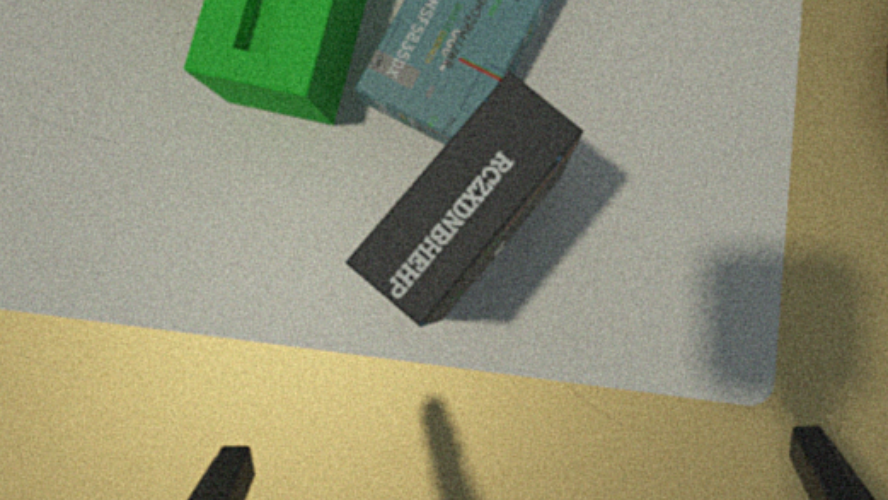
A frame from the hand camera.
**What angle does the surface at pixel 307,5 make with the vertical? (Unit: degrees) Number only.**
90

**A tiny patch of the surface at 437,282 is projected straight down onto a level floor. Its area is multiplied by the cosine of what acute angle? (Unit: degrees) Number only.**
0

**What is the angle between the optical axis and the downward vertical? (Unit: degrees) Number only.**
5

